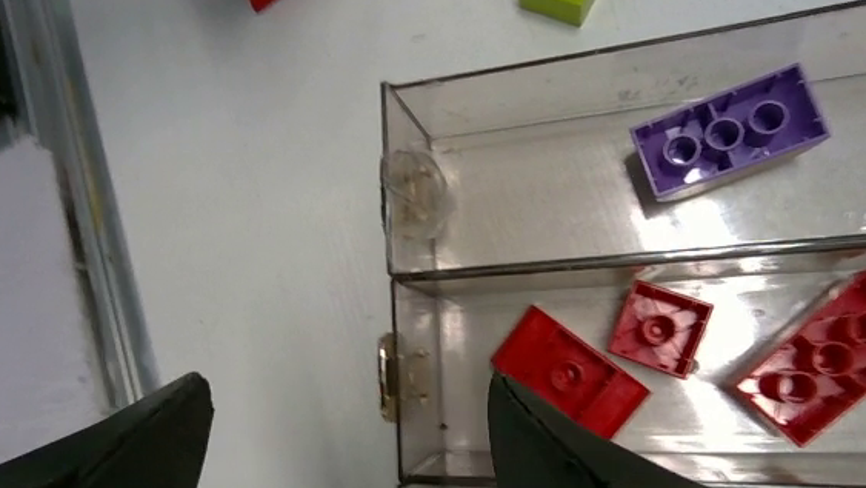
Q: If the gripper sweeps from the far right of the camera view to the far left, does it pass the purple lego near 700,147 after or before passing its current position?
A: Before.
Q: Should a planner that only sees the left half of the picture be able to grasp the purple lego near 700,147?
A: No.
